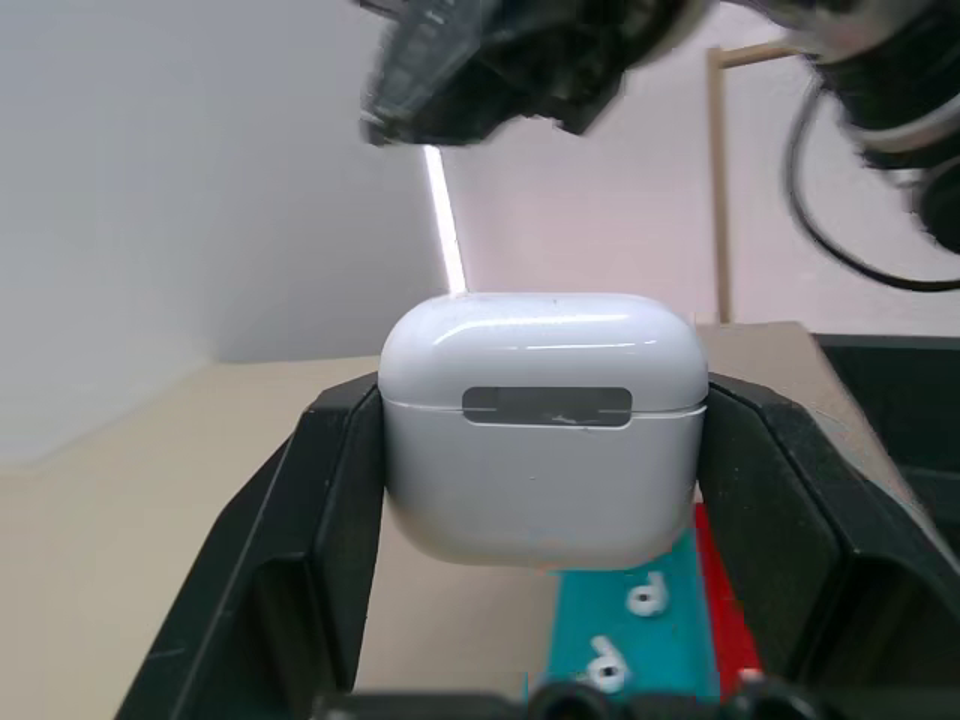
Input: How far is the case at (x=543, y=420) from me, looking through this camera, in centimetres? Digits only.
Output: 8.7
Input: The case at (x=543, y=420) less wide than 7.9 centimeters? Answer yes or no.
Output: yes
